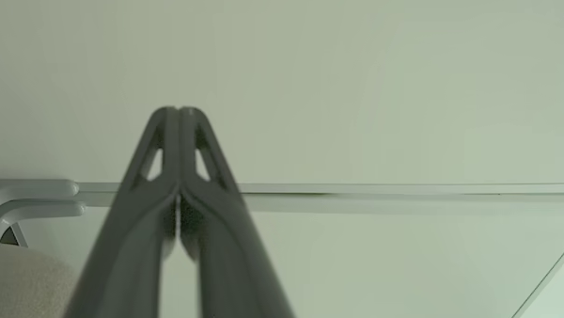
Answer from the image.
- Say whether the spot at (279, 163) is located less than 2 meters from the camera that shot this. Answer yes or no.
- Yes
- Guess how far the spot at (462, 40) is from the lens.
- About 0.713 meters
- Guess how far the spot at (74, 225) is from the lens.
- About 0.890 meters
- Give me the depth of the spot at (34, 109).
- About 0.700 meters
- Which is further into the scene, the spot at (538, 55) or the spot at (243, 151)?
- The spot at (243, 151)
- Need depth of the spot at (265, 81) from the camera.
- About 0.739 meters
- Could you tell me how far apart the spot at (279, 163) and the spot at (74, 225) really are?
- About 0.443 meters
